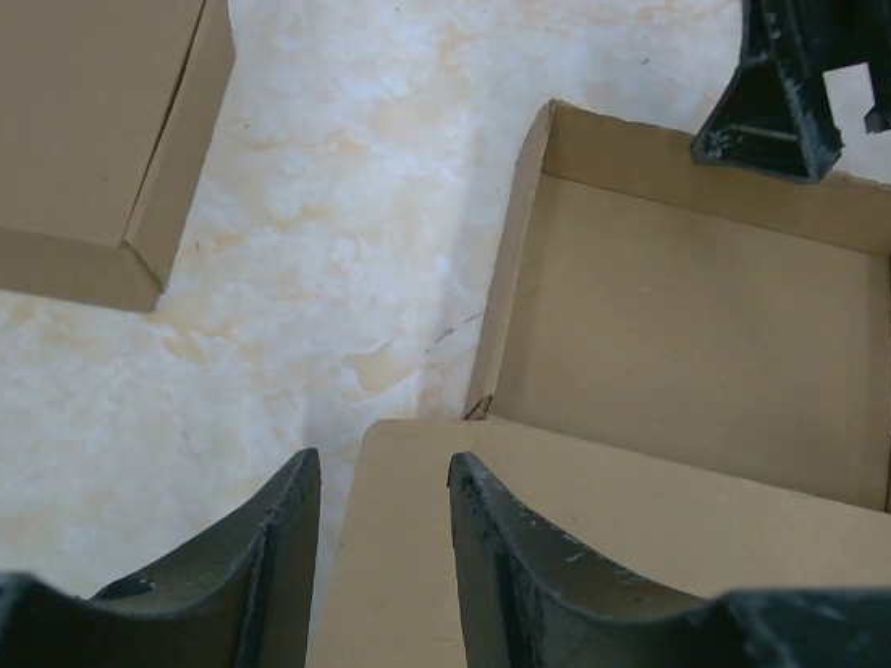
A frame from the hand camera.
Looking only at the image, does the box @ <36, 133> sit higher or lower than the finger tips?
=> In the image, the box @ <36, 133> appears higher than the finger tips.
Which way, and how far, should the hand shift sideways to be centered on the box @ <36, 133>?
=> Lining my fingers up with the box @ <36, 133> takes a sideways move of 19.0 centimetres to the left.
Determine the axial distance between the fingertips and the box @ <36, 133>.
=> Along where the gripper points, the separation between its tips and the box @ <36, 133> is 23.3 centimetres.
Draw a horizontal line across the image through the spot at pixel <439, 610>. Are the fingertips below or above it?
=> The fingertips appear above the spot at pixel <439, 610> in the image.
